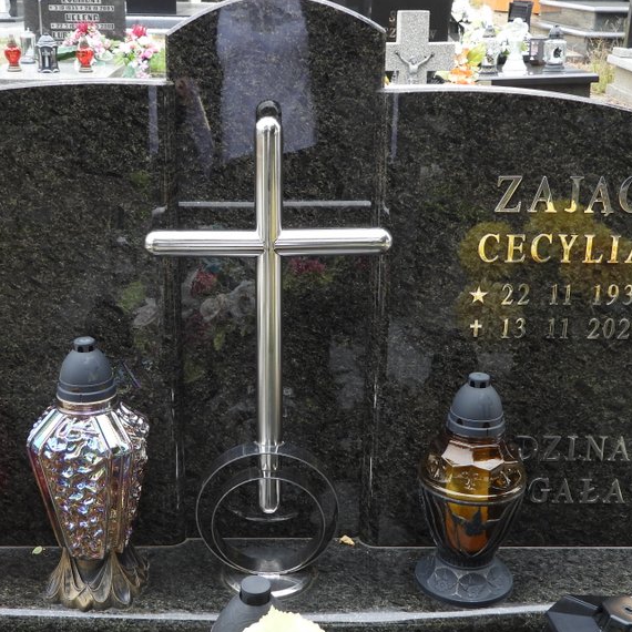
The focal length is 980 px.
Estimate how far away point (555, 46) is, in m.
5.24
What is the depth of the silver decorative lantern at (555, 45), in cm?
530.0
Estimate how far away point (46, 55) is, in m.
6.73
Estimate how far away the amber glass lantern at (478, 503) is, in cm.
139.4
